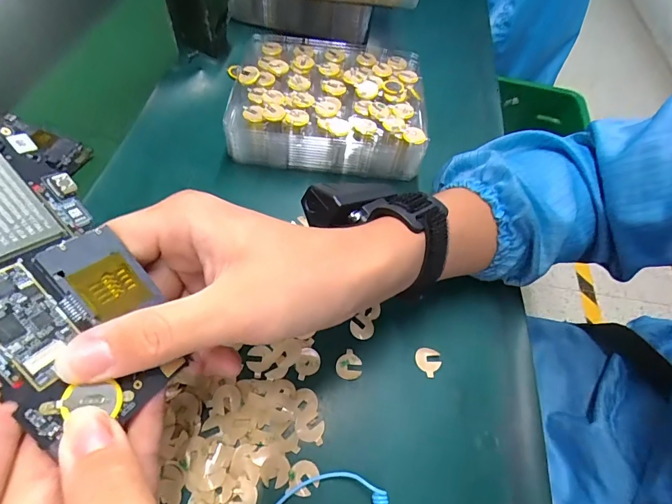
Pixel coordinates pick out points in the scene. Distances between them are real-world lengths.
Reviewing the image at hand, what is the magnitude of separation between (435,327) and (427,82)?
677 mm

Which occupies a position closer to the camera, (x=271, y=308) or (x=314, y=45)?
(x=271, y=308)

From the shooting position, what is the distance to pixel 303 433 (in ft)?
0.779

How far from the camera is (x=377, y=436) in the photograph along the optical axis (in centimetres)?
24.2

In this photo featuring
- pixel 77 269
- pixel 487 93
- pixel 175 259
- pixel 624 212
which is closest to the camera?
pixel 77 269

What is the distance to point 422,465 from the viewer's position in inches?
9.25

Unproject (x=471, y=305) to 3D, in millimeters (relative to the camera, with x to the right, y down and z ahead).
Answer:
(102, 41, 297)

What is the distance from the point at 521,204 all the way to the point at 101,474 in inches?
9.96

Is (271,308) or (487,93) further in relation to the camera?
(487,93)

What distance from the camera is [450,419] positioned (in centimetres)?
25.0

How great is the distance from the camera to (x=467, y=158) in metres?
0.289

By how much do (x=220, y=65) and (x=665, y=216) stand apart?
1.357 ft

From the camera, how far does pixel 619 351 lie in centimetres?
40.2

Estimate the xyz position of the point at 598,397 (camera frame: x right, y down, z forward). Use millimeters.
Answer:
(258, 143, 386)

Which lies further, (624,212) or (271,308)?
(624,212)

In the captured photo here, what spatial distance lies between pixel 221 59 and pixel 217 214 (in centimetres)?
30.9

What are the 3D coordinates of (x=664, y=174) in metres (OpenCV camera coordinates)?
(0.216, -0.051, 0.257)

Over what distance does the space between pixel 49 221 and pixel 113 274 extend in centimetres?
3.2

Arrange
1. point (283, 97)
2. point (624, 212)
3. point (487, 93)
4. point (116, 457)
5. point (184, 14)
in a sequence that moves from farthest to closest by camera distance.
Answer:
point (487, 93)
point (184, 14)
point (283, 97)
point (624, 212)
point (116, 457)

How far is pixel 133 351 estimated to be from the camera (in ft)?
0.473

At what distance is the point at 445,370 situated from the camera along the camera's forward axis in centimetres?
26.8

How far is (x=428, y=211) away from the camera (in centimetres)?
23.0

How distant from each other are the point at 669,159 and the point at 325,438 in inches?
11.16
